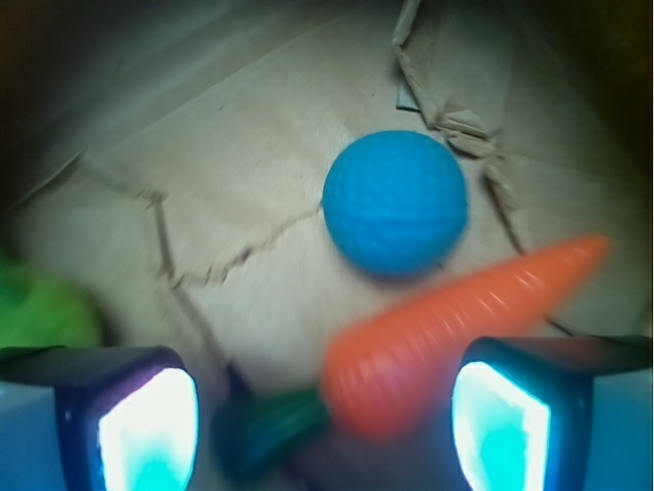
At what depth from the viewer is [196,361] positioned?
4.30 inches

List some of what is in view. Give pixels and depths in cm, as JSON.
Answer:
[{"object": "carrot", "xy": [460, 329], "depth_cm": 8.9}, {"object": "blue ball", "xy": [395, 201], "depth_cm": 8.7}]

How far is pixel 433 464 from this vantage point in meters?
0.100

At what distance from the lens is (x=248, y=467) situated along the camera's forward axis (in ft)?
0.274

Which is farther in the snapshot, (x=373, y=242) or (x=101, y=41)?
(x=101, y=41)

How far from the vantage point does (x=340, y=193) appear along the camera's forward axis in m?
0.093

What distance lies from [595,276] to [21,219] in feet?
0.676

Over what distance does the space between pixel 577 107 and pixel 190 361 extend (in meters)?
0.162

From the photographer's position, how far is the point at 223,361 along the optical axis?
0.358 ft

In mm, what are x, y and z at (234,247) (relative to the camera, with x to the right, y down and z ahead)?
(-26, -1, 115)

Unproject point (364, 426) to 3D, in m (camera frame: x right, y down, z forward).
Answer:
(0.014, 0.045, 0.086)

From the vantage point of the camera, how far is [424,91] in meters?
0.117

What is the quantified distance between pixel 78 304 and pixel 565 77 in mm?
182

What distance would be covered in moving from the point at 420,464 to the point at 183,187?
4.74 inches

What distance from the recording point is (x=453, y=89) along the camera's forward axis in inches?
4.65

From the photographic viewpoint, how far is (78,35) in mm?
111
